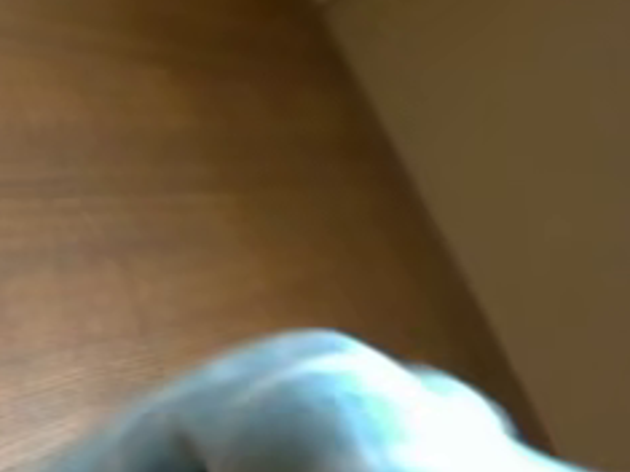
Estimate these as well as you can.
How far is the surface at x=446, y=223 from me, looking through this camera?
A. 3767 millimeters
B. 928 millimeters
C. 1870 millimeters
B

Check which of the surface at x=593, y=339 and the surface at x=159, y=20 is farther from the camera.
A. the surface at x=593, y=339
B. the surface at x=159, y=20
A

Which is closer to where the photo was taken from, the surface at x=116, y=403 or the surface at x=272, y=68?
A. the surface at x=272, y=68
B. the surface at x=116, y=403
B

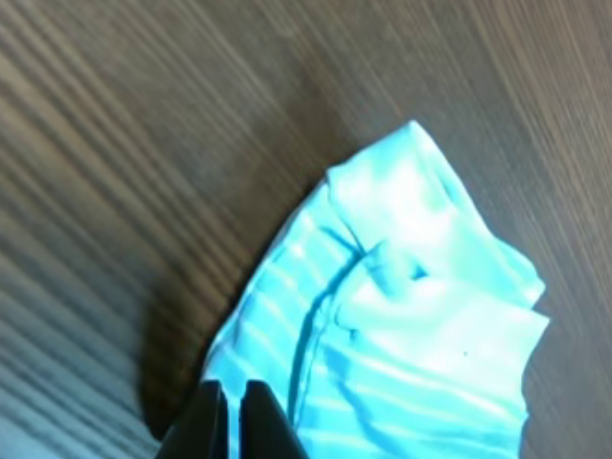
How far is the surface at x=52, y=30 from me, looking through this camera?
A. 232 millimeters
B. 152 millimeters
B

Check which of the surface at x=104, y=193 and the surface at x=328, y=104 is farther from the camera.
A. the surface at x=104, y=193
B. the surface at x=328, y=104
B

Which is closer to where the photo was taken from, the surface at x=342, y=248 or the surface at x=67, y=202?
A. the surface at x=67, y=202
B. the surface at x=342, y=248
A

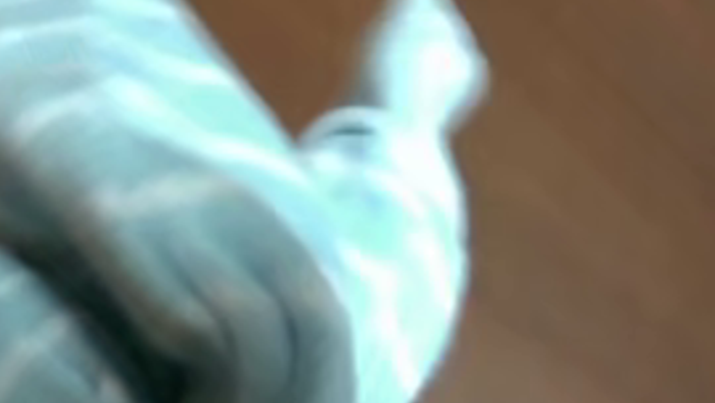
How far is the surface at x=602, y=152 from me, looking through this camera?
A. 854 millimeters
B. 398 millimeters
B

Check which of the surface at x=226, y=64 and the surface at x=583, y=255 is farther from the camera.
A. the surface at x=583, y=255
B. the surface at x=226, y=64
A

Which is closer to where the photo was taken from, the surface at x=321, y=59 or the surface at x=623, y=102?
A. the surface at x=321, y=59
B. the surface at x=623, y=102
A

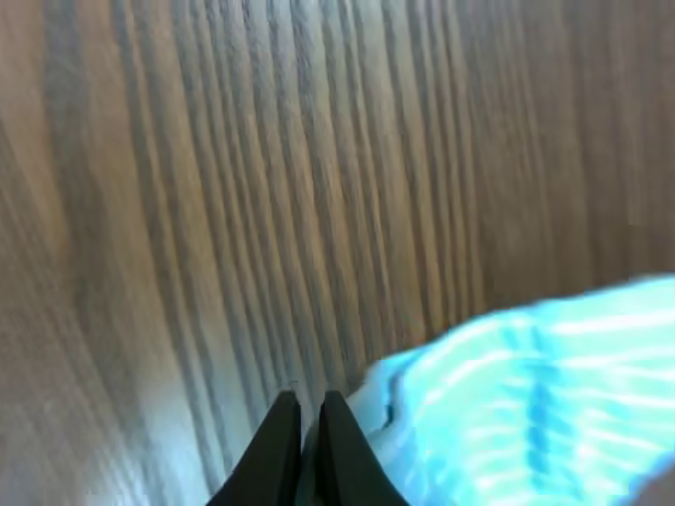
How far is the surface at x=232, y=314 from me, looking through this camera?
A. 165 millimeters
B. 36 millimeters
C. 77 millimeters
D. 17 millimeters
A

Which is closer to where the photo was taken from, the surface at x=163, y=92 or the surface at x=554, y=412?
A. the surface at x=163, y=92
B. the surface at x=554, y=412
A

